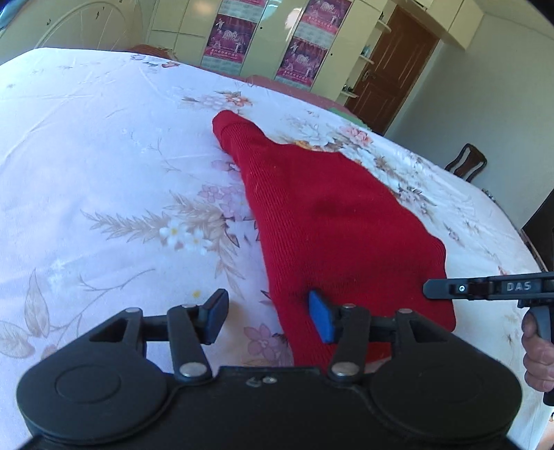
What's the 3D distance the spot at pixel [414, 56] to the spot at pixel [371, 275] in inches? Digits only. 151.5
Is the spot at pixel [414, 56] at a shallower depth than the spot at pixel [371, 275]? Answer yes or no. no
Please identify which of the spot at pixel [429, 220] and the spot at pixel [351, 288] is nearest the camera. spot at pixel [351, 288]
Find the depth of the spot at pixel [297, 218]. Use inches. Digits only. 7.1
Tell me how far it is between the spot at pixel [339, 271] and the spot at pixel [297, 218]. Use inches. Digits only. 1.8
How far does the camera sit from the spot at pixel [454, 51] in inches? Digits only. 83.4
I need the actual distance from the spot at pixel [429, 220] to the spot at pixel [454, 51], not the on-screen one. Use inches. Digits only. 145.7
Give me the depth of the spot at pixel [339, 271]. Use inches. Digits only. 6.4
